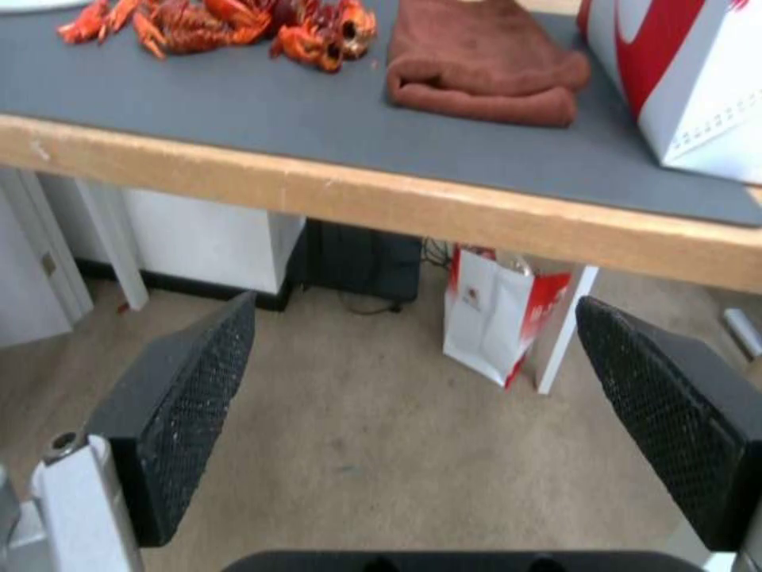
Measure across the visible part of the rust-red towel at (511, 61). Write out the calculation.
Physical span ≈ 16.0 cm
Edges: (389, 49), (589, 69)
Apparent span = √((589 - 389)² + (69 - 49)²) = 201 px
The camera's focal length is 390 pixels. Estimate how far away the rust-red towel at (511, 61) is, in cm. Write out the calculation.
Depth = focal length · physical span / apparent span = 390 · 16.0 / 201 = 31.0 cm
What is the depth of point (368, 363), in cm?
114.9
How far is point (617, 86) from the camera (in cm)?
31.9
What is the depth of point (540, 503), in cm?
93.1
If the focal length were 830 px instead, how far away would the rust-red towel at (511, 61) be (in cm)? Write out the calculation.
Depth = focal length · physical span / apparent span = 830 · 16.0 / 201 = 66.1 cm
